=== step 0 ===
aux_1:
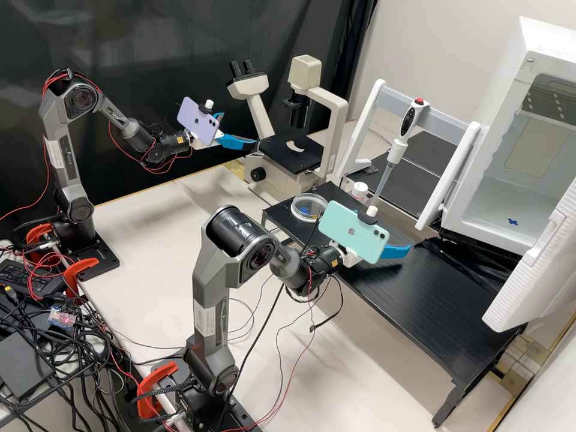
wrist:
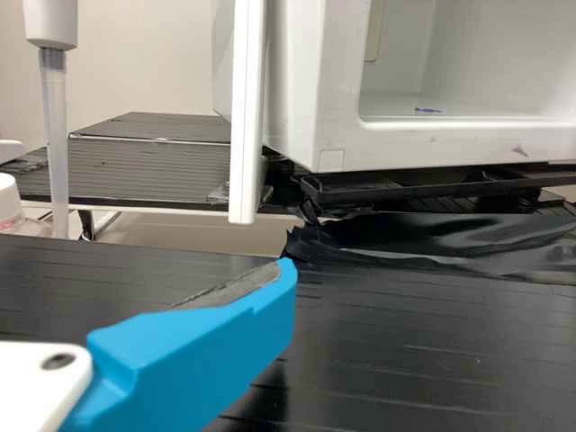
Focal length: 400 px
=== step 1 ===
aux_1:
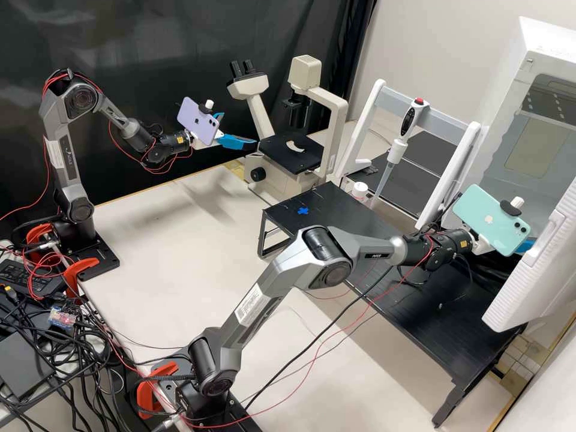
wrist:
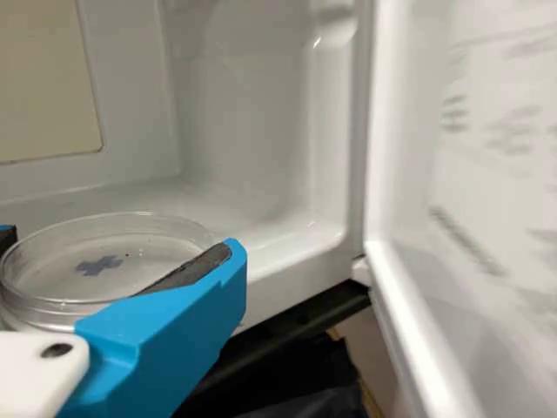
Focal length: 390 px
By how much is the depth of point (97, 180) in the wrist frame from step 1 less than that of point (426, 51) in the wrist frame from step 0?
174 mm.

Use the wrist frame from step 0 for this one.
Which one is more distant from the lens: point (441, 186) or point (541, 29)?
Point (541, 29).

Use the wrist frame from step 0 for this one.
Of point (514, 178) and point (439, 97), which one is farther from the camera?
Point (439, 97).

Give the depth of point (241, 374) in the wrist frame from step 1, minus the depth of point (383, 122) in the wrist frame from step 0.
-75 mm.

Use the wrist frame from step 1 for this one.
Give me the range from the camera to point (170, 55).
407 mm.

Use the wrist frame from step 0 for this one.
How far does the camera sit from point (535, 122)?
369 mm.

